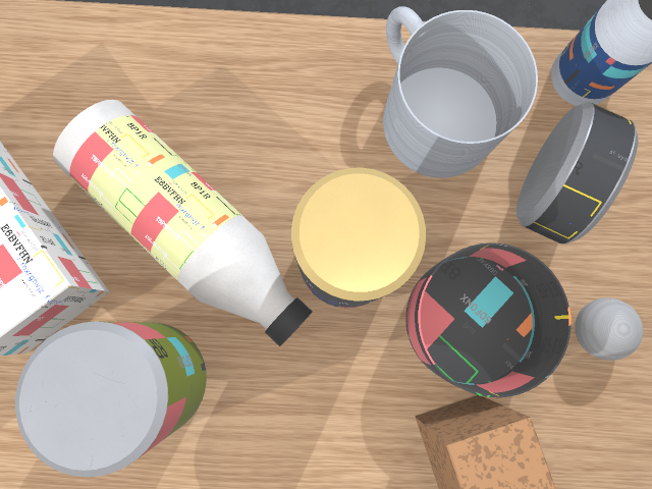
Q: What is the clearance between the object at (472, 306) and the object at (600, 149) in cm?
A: 2.0
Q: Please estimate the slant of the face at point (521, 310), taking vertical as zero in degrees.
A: 90
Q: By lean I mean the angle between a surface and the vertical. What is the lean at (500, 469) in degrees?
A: 90
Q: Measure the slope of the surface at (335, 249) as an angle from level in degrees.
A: 0
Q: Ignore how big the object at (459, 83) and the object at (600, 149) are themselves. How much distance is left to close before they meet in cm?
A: 3.0
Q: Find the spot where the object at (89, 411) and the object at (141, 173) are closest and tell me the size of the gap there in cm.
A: 2.5
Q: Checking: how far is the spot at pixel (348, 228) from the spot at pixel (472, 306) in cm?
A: 15.2
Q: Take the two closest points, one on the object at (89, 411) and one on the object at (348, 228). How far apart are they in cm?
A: 8.3
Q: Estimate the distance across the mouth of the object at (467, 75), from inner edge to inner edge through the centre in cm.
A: 7.9
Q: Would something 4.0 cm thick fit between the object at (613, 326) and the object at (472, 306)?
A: no
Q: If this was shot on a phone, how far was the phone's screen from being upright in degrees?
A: 82
